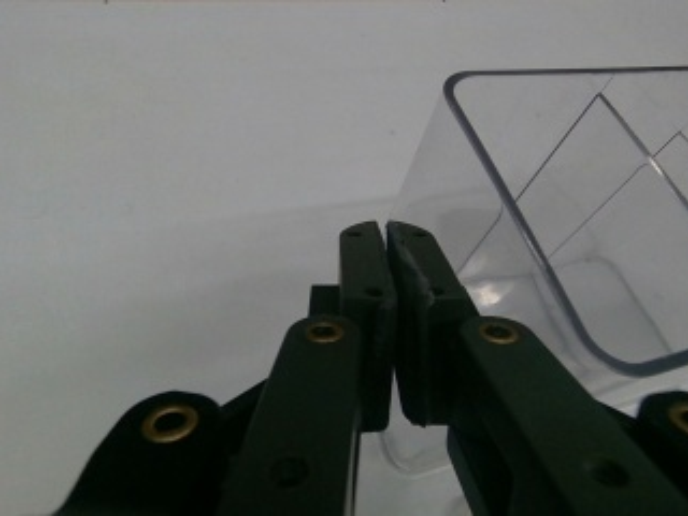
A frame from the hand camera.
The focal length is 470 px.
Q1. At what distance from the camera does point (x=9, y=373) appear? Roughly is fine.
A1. 6 inches.

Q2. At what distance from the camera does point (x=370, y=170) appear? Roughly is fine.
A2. 8 inches.

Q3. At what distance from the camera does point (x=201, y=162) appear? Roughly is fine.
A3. 8 inches.

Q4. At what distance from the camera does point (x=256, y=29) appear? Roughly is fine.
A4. 10 inches.

